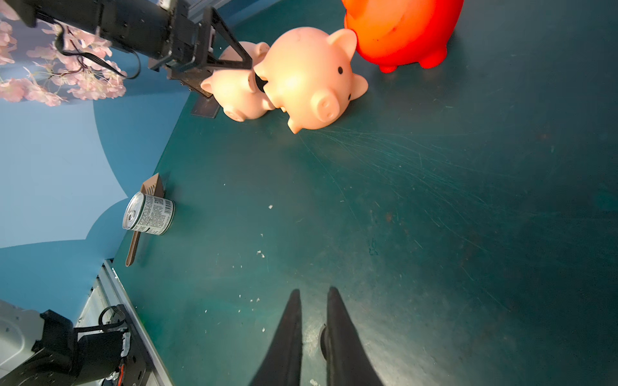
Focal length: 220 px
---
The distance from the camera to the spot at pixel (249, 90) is 0.33 m.
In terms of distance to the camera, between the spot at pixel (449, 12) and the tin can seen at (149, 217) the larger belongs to the tin can seen at (149, 217).
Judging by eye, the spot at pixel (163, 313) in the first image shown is 0.37 m from the camera.
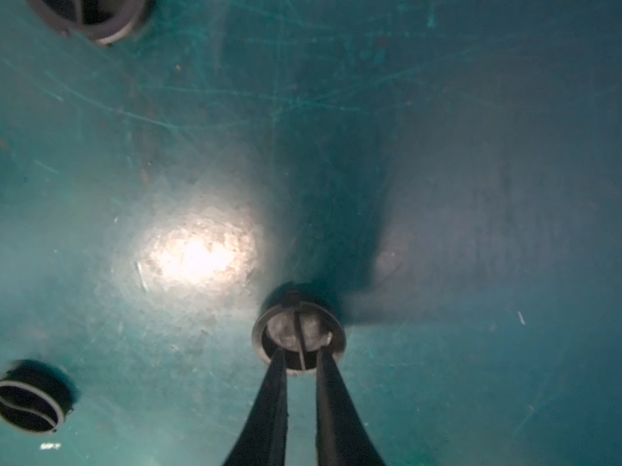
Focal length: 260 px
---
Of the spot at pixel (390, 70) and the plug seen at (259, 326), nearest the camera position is the spot at pixel (390, 70).
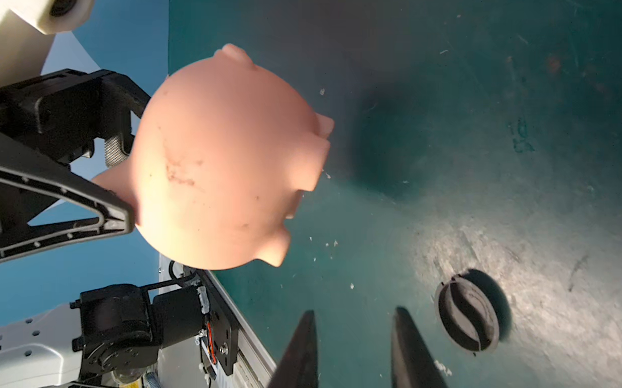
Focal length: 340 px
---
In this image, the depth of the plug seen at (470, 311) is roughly 0.18 m.
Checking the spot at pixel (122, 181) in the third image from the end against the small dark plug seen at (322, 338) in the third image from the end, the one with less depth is the small dark plug seen at (322, 338) in the third image from the end.
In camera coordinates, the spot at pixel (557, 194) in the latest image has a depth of 0.14 m.
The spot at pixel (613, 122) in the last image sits 0.12 m from the camera.
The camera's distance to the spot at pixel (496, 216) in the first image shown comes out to 0.18 m.
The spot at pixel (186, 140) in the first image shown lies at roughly 0.57 m from the camera.
